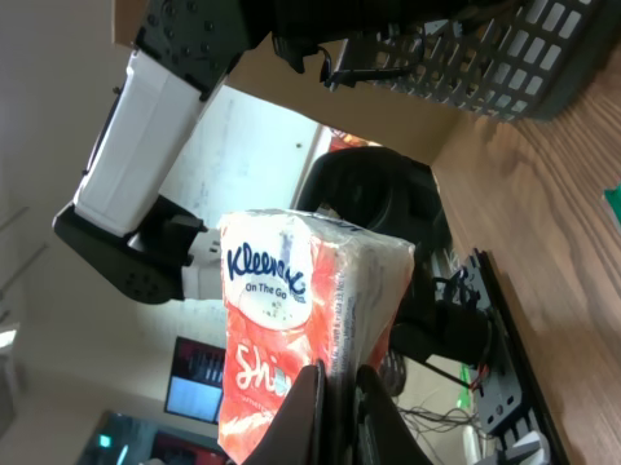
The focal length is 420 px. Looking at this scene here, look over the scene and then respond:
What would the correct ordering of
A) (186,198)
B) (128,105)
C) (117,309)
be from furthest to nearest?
1. (117,309)
2. (186,198)
3. (128,105)

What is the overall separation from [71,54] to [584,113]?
2.779 meters

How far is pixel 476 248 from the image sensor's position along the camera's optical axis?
1.869 ft

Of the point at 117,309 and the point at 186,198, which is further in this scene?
the point at 117,309

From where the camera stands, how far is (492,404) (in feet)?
1.352

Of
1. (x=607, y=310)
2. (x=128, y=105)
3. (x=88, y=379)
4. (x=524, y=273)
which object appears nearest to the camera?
(x=128, y=105)

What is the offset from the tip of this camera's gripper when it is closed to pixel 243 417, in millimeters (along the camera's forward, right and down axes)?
(35, -27, 22)

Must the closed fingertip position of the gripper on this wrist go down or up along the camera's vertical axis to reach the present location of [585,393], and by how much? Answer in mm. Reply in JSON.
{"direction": "down", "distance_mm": 100}

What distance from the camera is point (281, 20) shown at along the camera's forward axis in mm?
257

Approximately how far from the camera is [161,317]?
349.4cm

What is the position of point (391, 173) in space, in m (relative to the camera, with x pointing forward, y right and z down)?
(1.563, 0.307, -0.222)

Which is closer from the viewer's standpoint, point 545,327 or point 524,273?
point 545,327

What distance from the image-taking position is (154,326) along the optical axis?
3554mm

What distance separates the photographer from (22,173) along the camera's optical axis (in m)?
2.894

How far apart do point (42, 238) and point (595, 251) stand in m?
3.575

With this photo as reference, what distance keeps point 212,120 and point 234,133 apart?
0.509ft

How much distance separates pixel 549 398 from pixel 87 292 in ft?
11.989

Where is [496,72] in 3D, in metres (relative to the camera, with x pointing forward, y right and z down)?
(0.472, 0.216, -0.186)

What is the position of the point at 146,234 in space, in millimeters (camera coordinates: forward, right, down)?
(416, -157, 2)

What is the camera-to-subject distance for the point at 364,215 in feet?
5.528

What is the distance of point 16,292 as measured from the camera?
3.456m

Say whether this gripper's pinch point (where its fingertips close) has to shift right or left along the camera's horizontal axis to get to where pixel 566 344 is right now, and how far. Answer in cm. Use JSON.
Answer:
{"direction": "right", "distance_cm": 23.1}

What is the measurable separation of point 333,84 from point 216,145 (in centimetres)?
261.9

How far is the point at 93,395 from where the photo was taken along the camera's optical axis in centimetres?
401.0

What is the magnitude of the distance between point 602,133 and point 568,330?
206 mm

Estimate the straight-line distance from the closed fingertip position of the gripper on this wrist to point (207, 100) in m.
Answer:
0.255

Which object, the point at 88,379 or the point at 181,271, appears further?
the point at 88,379
